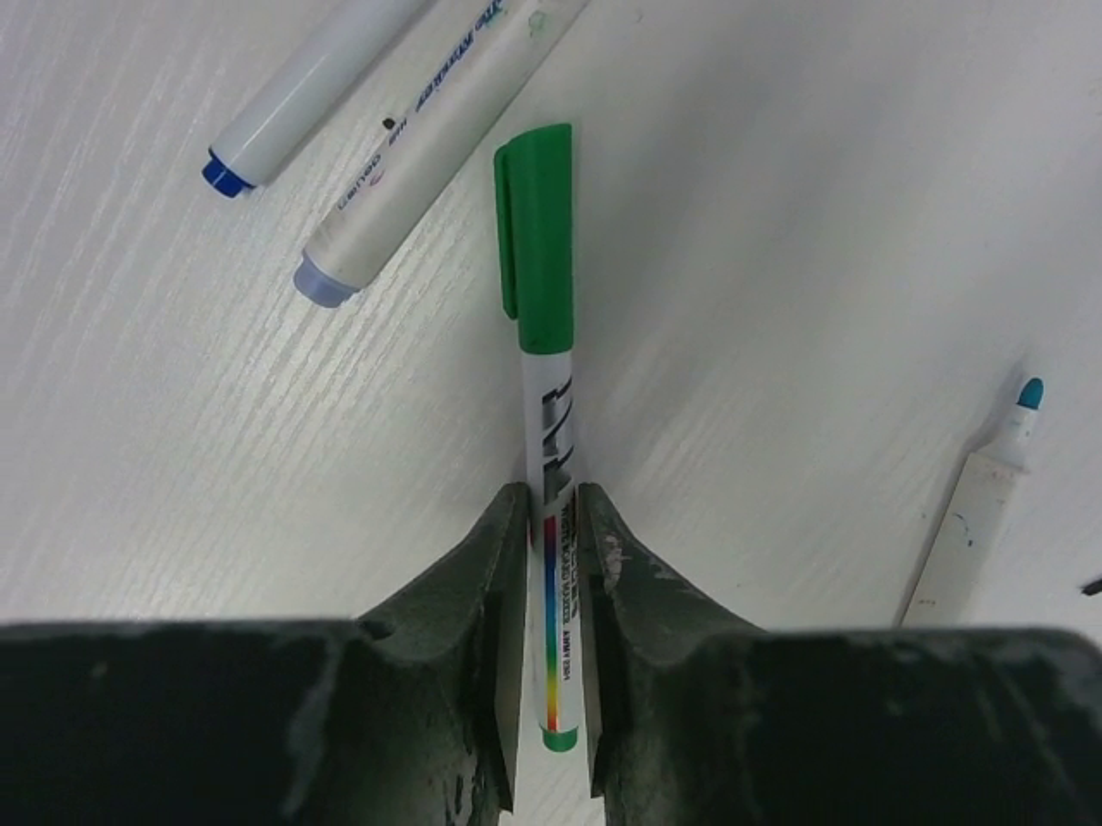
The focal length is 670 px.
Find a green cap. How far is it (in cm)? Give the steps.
Location: (534, 164)
Opposite edges: (532, 131), (541, 352)
Apparent span = √((541 - 532)² + (352 - 131)²) = 221 px
Real span ≈ 4.0 cm
Depth = focal length × real span / apparent span = 670 × 4.0 / 221 = 12.1 cm
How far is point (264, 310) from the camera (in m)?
0.133
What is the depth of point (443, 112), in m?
0.116
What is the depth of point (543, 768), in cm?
17.3
